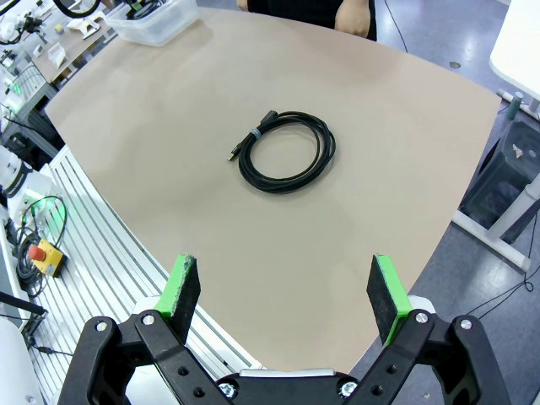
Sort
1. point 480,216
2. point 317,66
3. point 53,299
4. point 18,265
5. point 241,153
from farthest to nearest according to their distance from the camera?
point 480,216 > point 18,265 > point 53,299 > point 317,66 > point 241,153

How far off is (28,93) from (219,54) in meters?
1.76

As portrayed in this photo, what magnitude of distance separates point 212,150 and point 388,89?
1.093 ft

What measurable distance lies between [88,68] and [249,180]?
862mm

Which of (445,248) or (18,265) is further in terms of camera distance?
(445,248)

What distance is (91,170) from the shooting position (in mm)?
595

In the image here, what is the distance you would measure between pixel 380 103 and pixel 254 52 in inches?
12.43

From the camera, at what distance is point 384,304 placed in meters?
0.11

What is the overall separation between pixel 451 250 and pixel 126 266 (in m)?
1.22

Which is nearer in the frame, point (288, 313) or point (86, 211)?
point (288, 313)

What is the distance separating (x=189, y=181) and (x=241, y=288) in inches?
8.19

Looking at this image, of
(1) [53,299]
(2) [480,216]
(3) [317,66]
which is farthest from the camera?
(2) [480,216]

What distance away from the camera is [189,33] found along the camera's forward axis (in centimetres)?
75.4

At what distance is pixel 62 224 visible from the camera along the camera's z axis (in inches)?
29.80

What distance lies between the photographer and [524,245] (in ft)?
3.42

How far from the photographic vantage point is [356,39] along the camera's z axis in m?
0.57

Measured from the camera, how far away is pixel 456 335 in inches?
3.18

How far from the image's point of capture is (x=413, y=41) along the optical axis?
174.5 cm

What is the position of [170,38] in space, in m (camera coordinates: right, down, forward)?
(-0.293, -0.491, 0.756)

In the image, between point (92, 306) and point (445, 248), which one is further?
point (445, 248)

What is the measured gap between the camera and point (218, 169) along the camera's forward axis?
500 millimetres

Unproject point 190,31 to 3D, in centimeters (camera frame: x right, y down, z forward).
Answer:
(-23.4, -50.9, 75.9)

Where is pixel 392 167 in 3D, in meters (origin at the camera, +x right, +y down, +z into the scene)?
(0.179, -0.060, 0.424)
